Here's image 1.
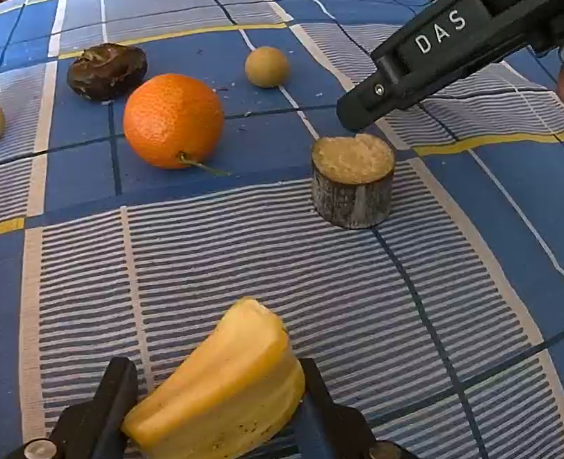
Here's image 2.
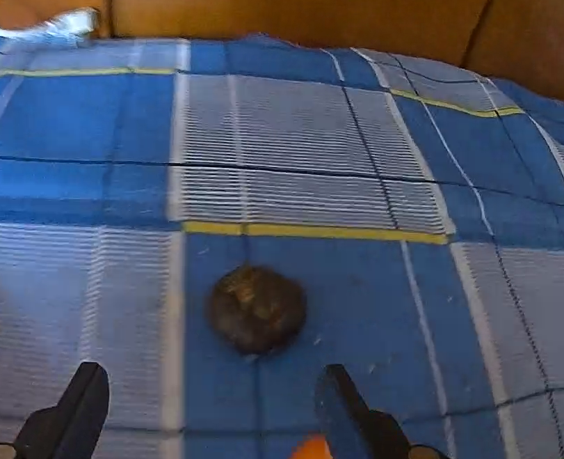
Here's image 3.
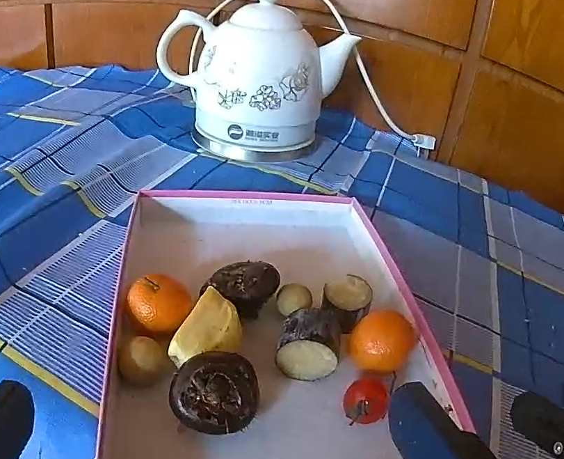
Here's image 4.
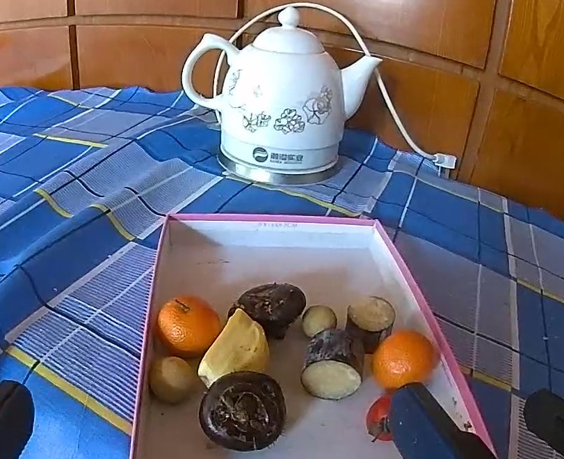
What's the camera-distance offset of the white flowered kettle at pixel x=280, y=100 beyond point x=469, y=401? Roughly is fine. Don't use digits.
twenty-three centimetres

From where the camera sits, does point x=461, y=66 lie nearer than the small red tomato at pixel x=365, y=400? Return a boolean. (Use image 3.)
false

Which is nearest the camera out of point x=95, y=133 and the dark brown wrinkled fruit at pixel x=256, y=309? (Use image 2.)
the dark brown wrinkled fruit at pixel x=256, y=309

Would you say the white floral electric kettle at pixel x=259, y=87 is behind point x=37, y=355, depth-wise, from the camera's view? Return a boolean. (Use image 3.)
true

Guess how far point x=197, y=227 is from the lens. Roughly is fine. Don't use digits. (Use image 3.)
thirty-five centimetres

